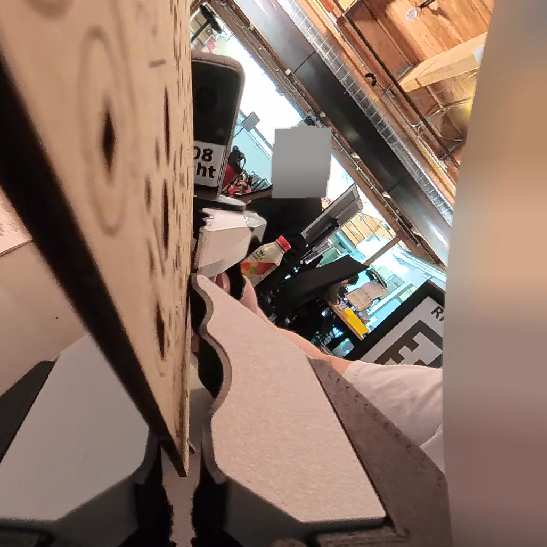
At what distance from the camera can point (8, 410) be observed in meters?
0.07

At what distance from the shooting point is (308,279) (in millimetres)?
2642

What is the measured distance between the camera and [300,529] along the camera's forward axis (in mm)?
61

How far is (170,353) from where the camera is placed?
78 mm

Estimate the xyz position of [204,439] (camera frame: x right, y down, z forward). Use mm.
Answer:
(-13, 30, 73)

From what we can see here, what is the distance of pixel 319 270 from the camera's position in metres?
2.68

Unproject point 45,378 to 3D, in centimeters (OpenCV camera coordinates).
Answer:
(-4.8, 2.2, 8.1)

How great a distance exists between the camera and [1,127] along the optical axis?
26 mm

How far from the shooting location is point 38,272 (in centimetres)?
29.9

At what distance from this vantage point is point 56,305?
0.947 ft

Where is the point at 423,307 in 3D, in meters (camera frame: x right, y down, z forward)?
(0.287, 0.078, 0.938)

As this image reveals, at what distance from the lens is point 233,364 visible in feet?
0.30
